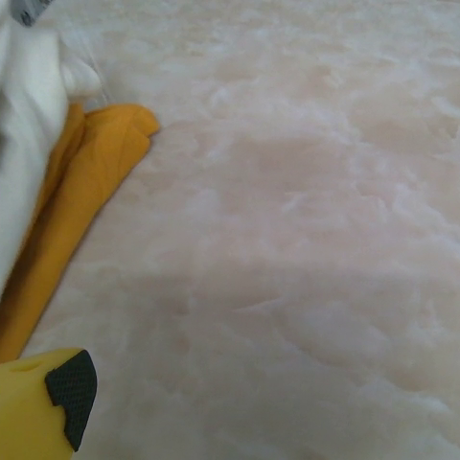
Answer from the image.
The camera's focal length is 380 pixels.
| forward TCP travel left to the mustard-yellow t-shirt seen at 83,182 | 4.6 in. |
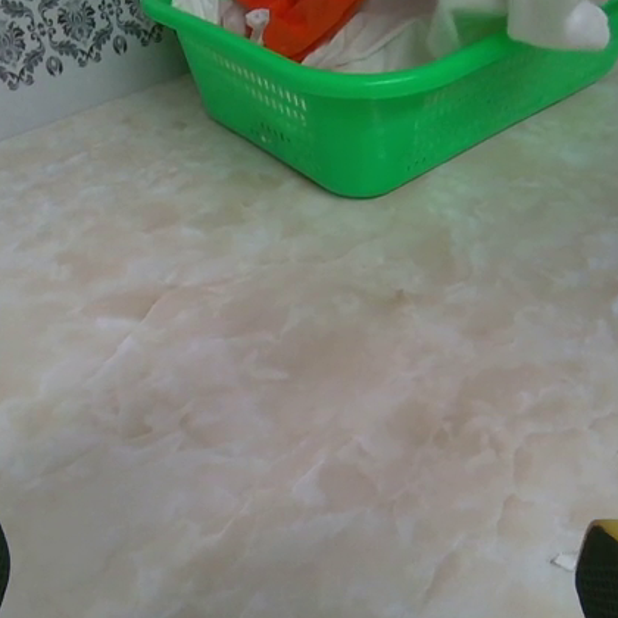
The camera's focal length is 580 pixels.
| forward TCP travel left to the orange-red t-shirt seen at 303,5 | 14.0 in. |
